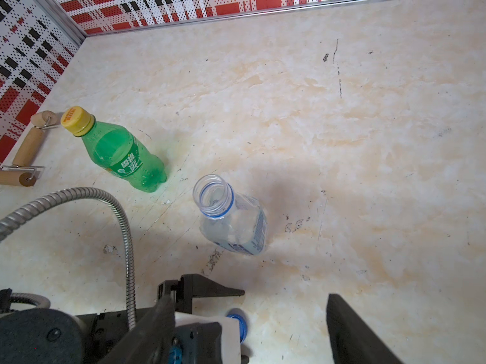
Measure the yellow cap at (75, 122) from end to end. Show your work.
Actual size ~ 2.9 cm
Endpoints: (69, 131), (85, 111)
Apparent size = sqrt((85 - 69)**2 + (131 - 111)**2) = 26 px
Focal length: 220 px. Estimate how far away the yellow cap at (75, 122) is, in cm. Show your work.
Distance = focal length * actual size / apparent size = 220 * 2.9 / 26 = 24.5 cm
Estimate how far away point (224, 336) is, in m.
0.156
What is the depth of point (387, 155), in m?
0.319
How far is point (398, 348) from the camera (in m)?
0.233
